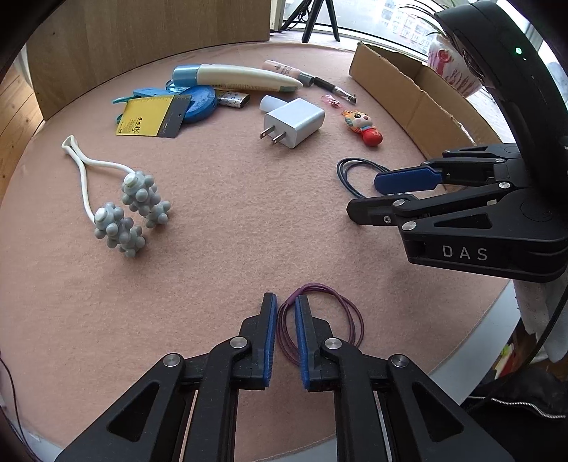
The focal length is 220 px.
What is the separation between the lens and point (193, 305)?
0.12m

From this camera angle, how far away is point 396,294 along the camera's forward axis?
0.14 m

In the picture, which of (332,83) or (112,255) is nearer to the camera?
(112,255)

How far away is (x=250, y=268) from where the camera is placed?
134 mm

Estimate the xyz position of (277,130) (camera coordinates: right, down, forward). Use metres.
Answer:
(-0.007, -0.095, 0.169)

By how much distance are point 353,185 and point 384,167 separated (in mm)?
44

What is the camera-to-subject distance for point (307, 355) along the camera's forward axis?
74 mm

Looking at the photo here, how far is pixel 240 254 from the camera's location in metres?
0.14

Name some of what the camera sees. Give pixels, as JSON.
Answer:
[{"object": "purple hair tie", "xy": [350, 313]}]

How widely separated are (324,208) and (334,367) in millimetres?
114

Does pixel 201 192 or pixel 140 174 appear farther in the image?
pixel 201 192

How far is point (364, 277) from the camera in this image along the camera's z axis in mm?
140

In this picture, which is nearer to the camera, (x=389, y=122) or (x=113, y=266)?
(x=113, y=266)

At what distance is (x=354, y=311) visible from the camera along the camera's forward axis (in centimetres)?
13.0

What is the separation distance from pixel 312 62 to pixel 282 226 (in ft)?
1.04

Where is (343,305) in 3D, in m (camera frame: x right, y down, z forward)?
(0.037, 0.039, 0.130)

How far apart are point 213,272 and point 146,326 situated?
5.9cm

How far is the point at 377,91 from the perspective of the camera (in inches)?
8.90
